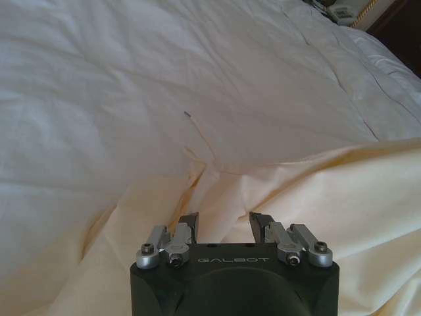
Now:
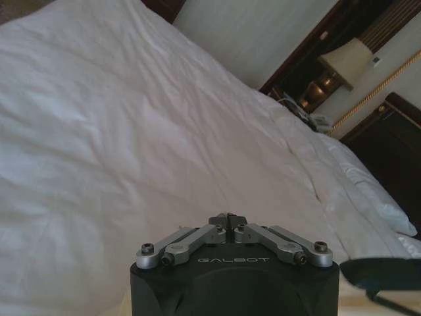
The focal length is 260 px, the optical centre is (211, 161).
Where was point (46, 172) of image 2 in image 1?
[13, 58]
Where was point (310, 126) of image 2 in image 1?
[331, 19]
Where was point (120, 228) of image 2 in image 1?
[115, 115]
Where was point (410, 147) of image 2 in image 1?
out of view
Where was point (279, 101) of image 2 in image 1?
out of view
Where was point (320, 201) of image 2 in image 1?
[345, 91]
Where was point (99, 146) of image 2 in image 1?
[75, 35]
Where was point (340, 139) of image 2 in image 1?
[366, 30]
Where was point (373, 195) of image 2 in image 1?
[407, 85]
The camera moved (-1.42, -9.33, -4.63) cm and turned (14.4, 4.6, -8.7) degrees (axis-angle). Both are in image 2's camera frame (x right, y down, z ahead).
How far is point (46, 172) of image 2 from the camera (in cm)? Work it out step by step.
Match in image 1: (13, 58)
Lens distortion: small
Without the rotation = (13, 58) rotated by (-14.4, -4.6, 8.7) degrees = (9, 95)
Disparity in y = 95 - 172 = -77 px
Pixels from centre = 95 - 161 = -66 px
Depth = (focal length * move down - pixels from centre * move ahead) / disparity = (260 * (-9.33) - (-66) * (-4.63)) / (-77) = (-2425.8 - 305.58) / (-77) = -2731.38 / (-77) = 35.5 cm
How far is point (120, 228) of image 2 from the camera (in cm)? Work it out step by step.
Match in image 1: (115, 115)
Lens distortion: small
Without the rotation = (115, 115) rotated by (-14.4, -4.6, 8.7) degrees = (96, 164)
Disparity in y = 164 - 228 = -64 px
Pixels from centre = 164 - 161 = 3 px
Depth = (focal length * move down - pixels from centre * move ahead) / disparity = (260 * (-9.33) - 3 * (-4.63)) / (-64) = (-2425.8 - (-13.89)) / (-64) = -2411.91 / (-64) = 37.7 cm
